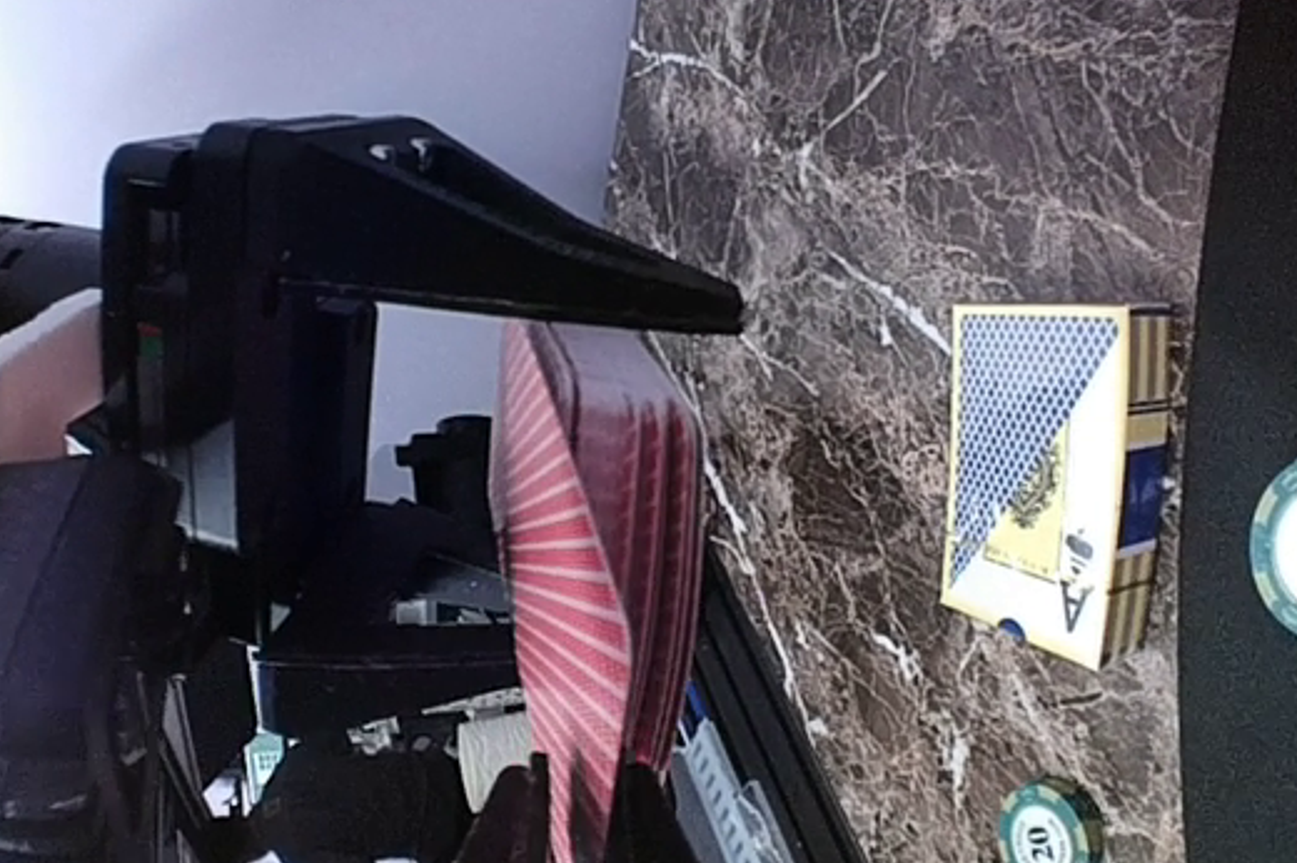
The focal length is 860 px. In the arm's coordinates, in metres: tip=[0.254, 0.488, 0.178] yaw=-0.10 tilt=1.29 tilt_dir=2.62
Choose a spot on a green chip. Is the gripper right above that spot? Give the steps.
Green chip: pixel (1053, 841)
Where the gripper would land: (1262, 590)
Offset right in the picture ~ -0.053 m
Offset up in the picture ~ -0.093 m
Picture right, in the arm's axes = (cos(yaw), sin(yaw)) = (cos(-0.10), sin(-0.10)) = (0.995, -0.100)
Picture up, in the arm's axes = (-sin(yaw), cos(yaw)) = (0.100, 0.995)
Move = offset right * picture right + offset up * picture up = -0.053 * (0.995, -0.100) + (-0.093) * (0.100, 0.995) = (-0.062, -0.087) m
Target = tip + move = (0.254, 0.488) + (-0.062, -0.087) = (0.192, 0.401) m
Length of the move = sqrt((-0.062)**2 + (-0.087)**2) = 0.107 m
Lined up (within 0.02 m)? 0.107 >= 0.02, so no
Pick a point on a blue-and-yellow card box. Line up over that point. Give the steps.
Blue-and-yellow card box: pixel (1058, 387)
Where the gripper would land: (1262, 590)
Offset right in the picture ~ -0.059 m
Offset up in the picture ~ 0.041 m
Picture right, in the arm's axes = (cos(yaw), sin(yaw)) = (cos(-0.10), sin(-0.10)) = (0.995, -0.100)
Picture up, in the arm's axes = (-sin(yaw), cos(yaw)) = (0.100, 0.995)
Move = offset right * picture right + offset up * picture up = -0.059 * (0.995, -0.100) + 0.041 * (0.100, 0.995) = (-0.055, 0.047) m
Target = tip + move = (0.254, 0.488) + (-0.055, 0.047) = (0.199, 0.535) m
Length of the move = sqrt((-0.055)**2 + 0.047**2) = 0.072 m
Lined up before moving (within 0.02 m)? 0.072 >= 0.02, so no
